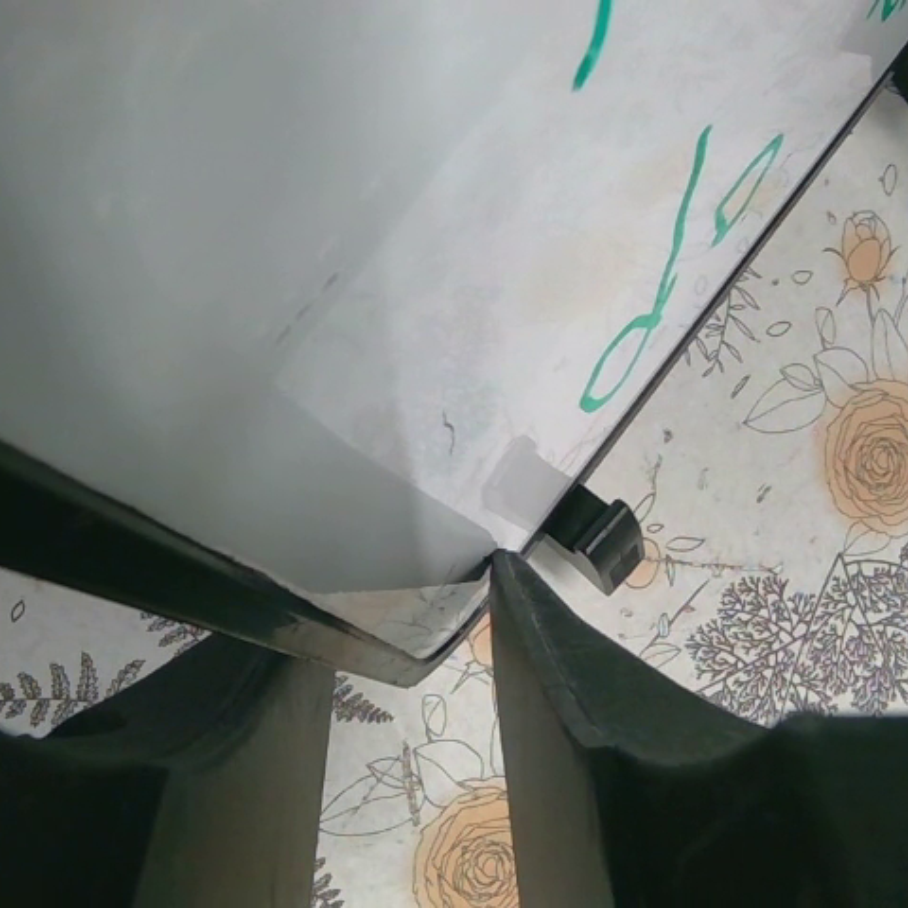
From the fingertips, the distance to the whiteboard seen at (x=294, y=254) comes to 105mm.
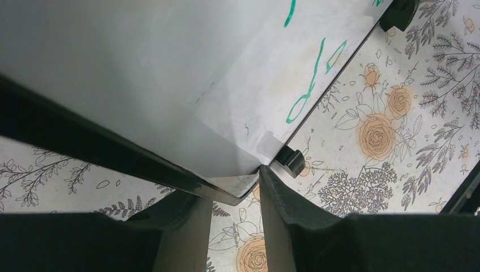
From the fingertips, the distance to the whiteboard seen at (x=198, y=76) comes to 104mm.
